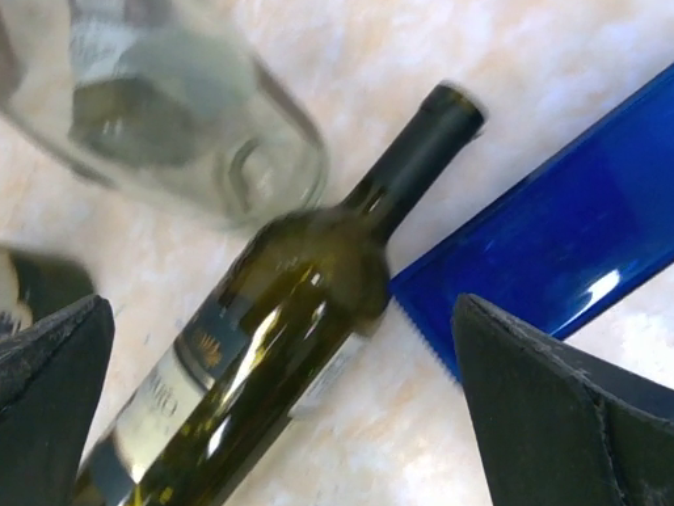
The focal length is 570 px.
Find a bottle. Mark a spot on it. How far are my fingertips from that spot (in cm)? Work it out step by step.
Where the fingertips would meet: at (282, 306), depth: about 14.9 cm
Bottle: at (276, 332), depth: about 24.5 cm
Forward = object depth - fingertip depth = 24.5 - 14.9 = 9.6 cm
Right of the fingertips: about -0.6 cm
Down from the fingertips: about 2.5 cm
Straight-line distance = sqrt(forward^2 + right^2 + down^2) = sqrt(9.6^2 + (-0.6)^2 + 2.5^2) = 9.9 cm
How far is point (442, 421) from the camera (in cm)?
27.8
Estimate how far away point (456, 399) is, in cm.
27.8
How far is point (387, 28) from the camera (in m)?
0.330
